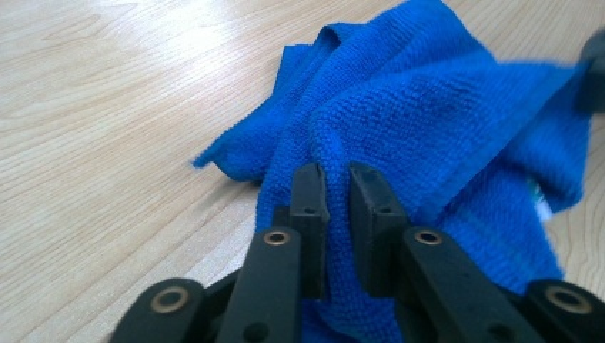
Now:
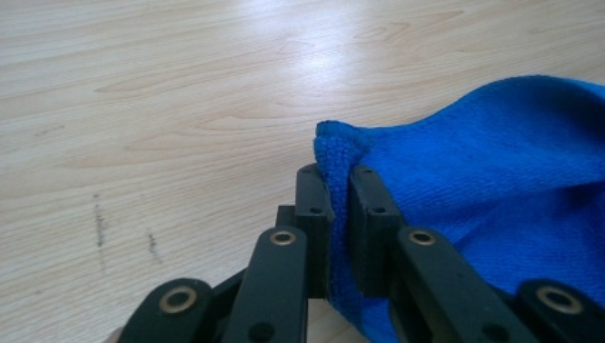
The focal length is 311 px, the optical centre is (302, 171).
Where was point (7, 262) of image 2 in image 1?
out of view
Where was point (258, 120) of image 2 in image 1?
out of view
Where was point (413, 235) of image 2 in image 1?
on the gripper
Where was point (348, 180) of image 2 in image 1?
on the gripper
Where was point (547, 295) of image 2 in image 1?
on the gripper
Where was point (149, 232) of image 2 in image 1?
out of view
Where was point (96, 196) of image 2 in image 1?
out of view
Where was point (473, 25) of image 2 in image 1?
out of view
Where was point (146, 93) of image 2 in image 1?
out of view
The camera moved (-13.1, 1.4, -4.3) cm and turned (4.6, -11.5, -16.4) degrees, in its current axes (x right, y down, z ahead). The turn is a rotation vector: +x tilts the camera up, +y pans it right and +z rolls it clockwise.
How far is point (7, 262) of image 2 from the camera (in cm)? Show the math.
Same point in image 1: out of view, so can't triangulate
Depth: about 13.2 cm
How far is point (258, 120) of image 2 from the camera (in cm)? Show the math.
Same point in image 1: out of view, so can't triangulate
Depth: about 19.3 cm
